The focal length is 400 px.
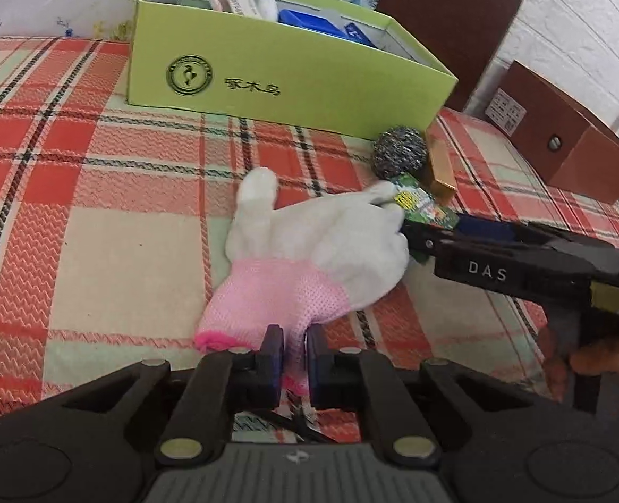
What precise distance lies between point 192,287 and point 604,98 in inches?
34.26

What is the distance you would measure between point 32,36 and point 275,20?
28.2 centimetres

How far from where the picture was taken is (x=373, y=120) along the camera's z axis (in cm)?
33.8

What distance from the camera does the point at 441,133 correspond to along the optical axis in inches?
16.98

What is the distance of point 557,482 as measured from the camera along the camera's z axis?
0.147ft

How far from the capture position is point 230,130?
288 millimetres

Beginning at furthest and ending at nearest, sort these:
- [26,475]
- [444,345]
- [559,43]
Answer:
[559,43], [444,345], [26,475]

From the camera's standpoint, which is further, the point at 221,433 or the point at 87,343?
the point at 87,343

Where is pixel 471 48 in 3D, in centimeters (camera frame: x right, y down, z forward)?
(22.6, -27.7, 46.1)

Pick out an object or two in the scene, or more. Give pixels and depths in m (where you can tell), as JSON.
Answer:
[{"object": "brown box", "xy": [563, 138], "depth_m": 0.434}, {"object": "white glove", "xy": [319, 234], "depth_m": 0.183}, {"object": "green box", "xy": [420, 202]}]

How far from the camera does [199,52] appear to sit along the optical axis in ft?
0.816

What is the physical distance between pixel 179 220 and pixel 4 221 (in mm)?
103

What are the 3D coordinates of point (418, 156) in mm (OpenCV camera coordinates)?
(91, -78, 312)

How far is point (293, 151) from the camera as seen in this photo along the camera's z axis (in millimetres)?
299

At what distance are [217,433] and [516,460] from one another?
53 mm

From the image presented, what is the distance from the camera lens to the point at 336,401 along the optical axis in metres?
0.097

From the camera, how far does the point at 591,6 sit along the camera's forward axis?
44.1 centimetres

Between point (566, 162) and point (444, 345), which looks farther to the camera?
point (566, 162)
